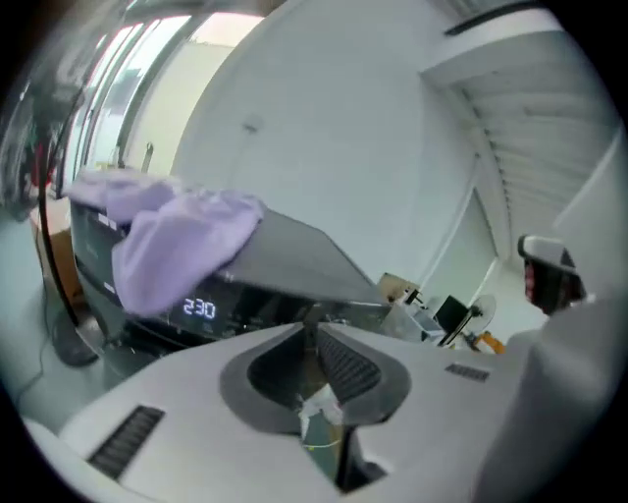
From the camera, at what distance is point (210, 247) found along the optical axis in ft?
0.47

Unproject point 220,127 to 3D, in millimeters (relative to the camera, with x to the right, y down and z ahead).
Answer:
(-502, -671, 582)

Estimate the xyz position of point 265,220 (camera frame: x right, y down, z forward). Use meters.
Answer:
(-0.131, -0.084, 0.395)

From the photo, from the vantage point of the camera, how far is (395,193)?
0.94 metres

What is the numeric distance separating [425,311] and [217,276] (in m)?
1.89

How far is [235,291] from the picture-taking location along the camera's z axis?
0.467 feet

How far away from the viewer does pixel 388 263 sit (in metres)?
1.19

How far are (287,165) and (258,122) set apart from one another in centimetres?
29.3

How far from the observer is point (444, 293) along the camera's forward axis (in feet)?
6.71

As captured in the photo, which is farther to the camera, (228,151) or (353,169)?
(353,169)

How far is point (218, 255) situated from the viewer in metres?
0.14

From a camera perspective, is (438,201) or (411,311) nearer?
(438,201)

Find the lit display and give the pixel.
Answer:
(198, 308)

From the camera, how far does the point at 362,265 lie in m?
1.13

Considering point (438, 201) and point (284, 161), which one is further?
point (438, 201)

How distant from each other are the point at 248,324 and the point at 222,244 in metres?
0.10

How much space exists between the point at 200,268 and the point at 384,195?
1083 mm

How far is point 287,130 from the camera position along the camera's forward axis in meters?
0.67
